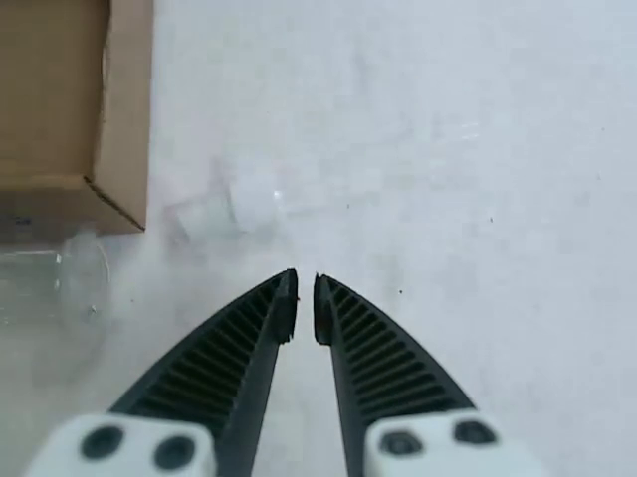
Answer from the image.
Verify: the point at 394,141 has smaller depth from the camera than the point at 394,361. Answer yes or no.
No
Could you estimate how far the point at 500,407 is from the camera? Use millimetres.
212 millimetres
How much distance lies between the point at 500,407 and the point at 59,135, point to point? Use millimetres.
245 millimetres
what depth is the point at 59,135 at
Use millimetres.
214 millimetres
